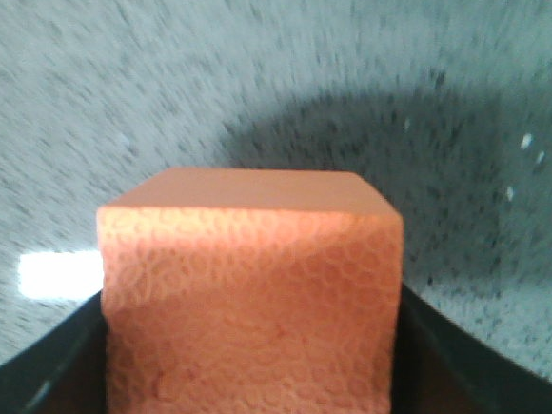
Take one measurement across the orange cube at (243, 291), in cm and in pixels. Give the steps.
Physical size ≈ 5.7 cm
Edge pixels: (103, 291), (400, 291)
Size in pixels = 400 − 103 = 297 px
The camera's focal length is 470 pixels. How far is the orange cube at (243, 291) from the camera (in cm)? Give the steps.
Depth = focal length × physical size ÷ size in pixels = 470 × 5.7 ÷ 297 = 9.0 cm
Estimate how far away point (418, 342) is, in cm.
8.1
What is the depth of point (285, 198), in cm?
9.9
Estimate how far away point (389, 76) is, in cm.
17.0
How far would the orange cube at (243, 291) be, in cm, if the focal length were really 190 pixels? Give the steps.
Depth = focal length × physical size ÷ size in pixels = 190 × 5.7 ÷ 297 = 3.6 cm
